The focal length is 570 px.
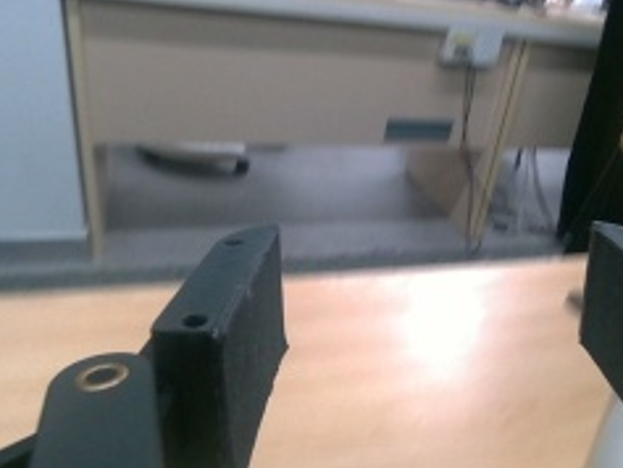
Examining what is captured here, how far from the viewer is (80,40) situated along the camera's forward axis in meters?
1.31

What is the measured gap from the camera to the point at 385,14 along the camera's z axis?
1.41 meters

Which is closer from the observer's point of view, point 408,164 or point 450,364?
point 450,364

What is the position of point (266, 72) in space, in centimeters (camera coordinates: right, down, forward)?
(-10.6, -40.3, 143.8)

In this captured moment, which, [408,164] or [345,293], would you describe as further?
[408,164]

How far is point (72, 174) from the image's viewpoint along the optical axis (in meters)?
1.44

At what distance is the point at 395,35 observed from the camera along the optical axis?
1.45 m

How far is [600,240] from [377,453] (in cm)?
30.7

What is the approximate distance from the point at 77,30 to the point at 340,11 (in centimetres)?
59.3

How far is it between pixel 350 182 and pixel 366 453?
1798 mm

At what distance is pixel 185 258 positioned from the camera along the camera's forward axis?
5.269ft

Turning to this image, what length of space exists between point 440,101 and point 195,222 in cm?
81.1

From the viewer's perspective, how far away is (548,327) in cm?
49.9

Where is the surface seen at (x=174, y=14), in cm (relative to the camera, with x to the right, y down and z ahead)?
(-30.4, -49.7, 132.3)

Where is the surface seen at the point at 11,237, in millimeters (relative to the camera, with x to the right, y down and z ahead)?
(-732, 9, 1486)

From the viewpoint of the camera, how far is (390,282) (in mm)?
539

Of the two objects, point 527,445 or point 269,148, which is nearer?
point 527,445

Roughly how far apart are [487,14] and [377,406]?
4.436 ft

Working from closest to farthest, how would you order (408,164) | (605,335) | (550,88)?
(605,335) < (550,88) < (408,164)

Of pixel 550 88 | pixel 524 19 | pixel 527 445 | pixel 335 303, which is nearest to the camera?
pixel 527 445

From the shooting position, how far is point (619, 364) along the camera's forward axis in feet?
0.28

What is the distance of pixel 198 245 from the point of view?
1.66m

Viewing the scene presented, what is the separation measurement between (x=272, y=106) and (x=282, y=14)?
9.09 inches
